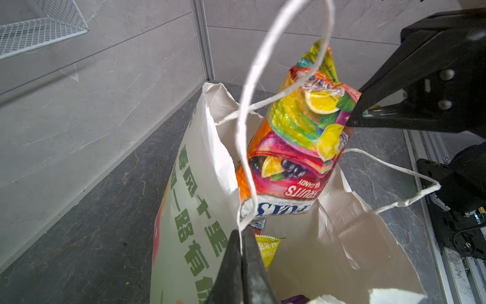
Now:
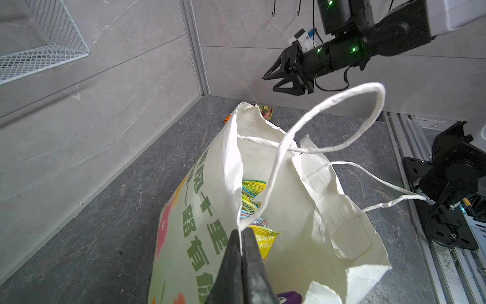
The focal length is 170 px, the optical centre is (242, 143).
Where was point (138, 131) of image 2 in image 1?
[140, 116]
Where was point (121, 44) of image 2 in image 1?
[122, 19]
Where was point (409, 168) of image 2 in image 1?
[423, 171]
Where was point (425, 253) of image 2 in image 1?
[436, 260]
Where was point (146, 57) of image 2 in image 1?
[149, 36]
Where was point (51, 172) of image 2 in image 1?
[49, 158]
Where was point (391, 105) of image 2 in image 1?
hidden
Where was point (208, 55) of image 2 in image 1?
[215, 36]
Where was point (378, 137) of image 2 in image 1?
[391, 135]
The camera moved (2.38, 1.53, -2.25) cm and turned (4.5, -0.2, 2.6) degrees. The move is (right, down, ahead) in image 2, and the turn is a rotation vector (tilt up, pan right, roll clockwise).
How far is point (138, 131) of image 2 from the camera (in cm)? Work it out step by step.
Match in image 1: (140, 116)
Lens distortion: small
Corrected for the turn = (140, 116) rotated by (-4.5, 0.2, -2.6) degrees = (141, 134)
Disparity in x = 141 - 138 = 3 px, too small to triangulate
Estimated depth ≈ 55.5 cm
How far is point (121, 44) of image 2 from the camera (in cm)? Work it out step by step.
Match in image 1: (122, 19)
Lens distortion: small, but non-square pixels can throw off triangulation
Estimated depth ≈ 46.0 cm
